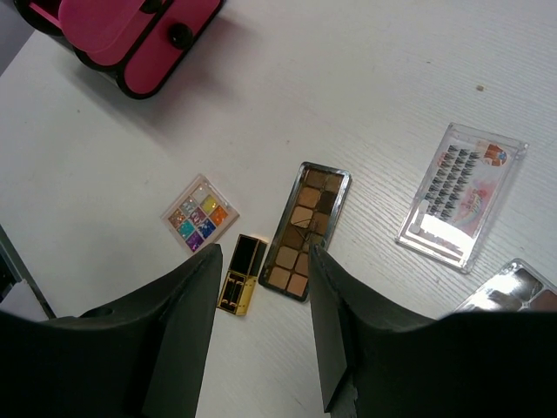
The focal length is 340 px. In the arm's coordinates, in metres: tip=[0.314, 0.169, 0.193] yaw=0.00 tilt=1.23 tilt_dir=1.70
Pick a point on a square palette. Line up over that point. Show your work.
Square palette: pixel (200, 215)
Spot straight below the gripper: (340, 289)
Gap right in the image ≈ -0.151 m
Gap up in the image ≈ 0.085 m
Image right, in the arm's axes = (cos(yaw), sin(yaw)) = (cos(0.00), sin(0.00)) = (1.000, 0.000)
Image up, in the arm's axes = (-sin(yaw), cos(yaw)) = (0.000, 1.000)
Move = gap right * image right + gap up * image up = -0.151 * (1.000, 0.000) + 0.085 * (0.000, 1.000) = (-0.151, 0.085) m
Goal = tip + move = (0.314, 0.169) + (-0.151, 0.085) = (0.163, 0.254) m
Distance to move = sqrt((-0.151)^2 + 0.085^2) = 0.173 m
Lined up before the move (within 0.02 m)? 0.173 >= 0.02, so no
